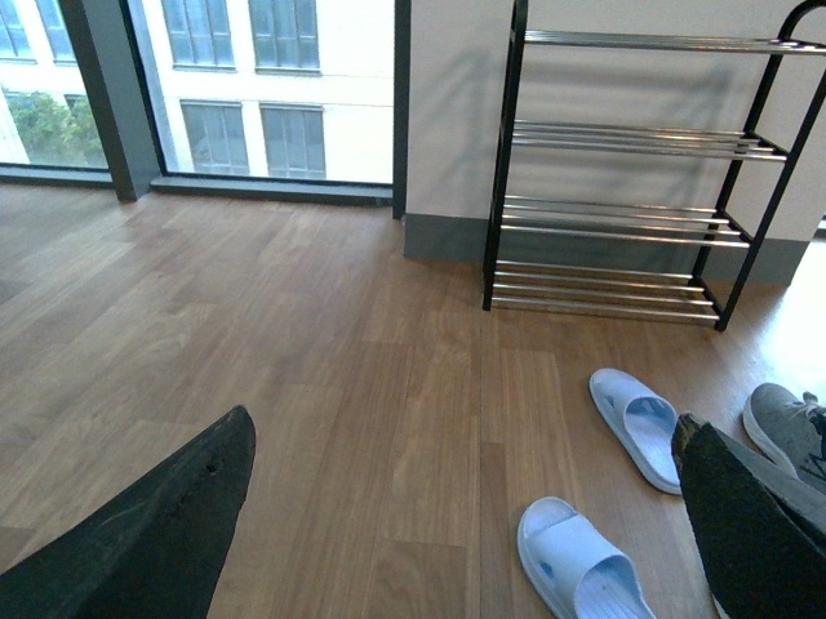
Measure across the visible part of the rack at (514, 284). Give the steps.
Physical size ≈ 50.4 cm
Opposite edges: (498, 140), (793, 167)
Size in the image = √((793 - 498)² + (167 - 140)²) = 296 px
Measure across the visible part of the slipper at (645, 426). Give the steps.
Physical size ≈ 9.7 cm
Opposite edges: (622, 443), (672, 409)
Size in the image = √((672 - 622)² + (443 - 409)²) = 60 px
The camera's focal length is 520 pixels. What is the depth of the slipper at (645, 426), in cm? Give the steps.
Depth = focal length × physical size / size in the image = 520 × 9.7 / 60 = 84.1 cm
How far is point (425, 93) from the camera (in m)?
1.080
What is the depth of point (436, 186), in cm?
118.7
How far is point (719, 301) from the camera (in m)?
1.172
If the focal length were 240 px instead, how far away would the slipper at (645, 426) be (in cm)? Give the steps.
Depth = focal length × physical size / size in the image = 240 × 9.7 / 60 = 38.8 cm
